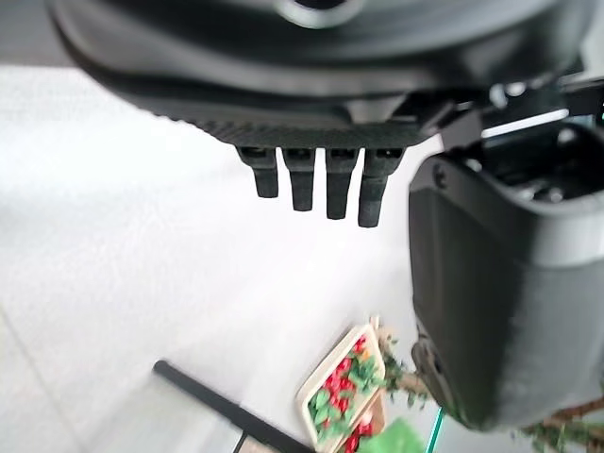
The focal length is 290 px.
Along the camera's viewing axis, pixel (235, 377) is 74.9 cm out.
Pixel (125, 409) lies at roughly 54.5 cm from the camera.
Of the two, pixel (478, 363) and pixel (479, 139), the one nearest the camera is pixel (479, 139).
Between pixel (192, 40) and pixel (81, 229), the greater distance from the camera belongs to pixel (81, 229).
